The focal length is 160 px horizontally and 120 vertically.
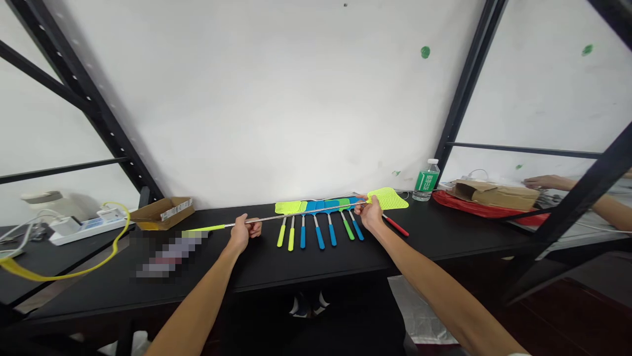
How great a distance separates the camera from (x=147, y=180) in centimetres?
55.5

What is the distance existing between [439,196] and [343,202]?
39.2 cm

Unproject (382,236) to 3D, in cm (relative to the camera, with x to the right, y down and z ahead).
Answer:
(15.7, 18.9, 39.0)

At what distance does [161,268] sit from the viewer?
405 mm

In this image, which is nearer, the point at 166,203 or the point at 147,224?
the point at 147,224

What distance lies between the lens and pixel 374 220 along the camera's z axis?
0.423m

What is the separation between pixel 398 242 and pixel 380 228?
0.182 feet

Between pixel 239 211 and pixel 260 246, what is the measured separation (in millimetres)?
272

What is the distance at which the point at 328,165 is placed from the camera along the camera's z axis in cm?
65.8

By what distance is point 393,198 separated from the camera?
488 millimetres

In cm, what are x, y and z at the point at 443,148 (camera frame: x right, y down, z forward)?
(52.3, -16.9, 66.4)

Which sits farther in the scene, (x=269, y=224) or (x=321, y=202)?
(x=321, y=202)

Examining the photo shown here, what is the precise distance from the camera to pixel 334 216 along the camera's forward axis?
0.561 meters

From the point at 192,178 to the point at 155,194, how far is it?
0.150 meters

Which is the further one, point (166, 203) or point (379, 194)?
point (166, 203)

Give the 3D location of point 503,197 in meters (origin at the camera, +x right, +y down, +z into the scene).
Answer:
(0.582, 0.079, 0.497)

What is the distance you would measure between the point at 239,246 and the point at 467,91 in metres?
0.947

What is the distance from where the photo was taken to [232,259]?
349 millimetres

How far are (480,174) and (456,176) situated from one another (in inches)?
7.53

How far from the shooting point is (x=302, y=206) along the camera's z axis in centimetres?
63.3

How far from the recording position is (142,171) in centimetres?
54.3
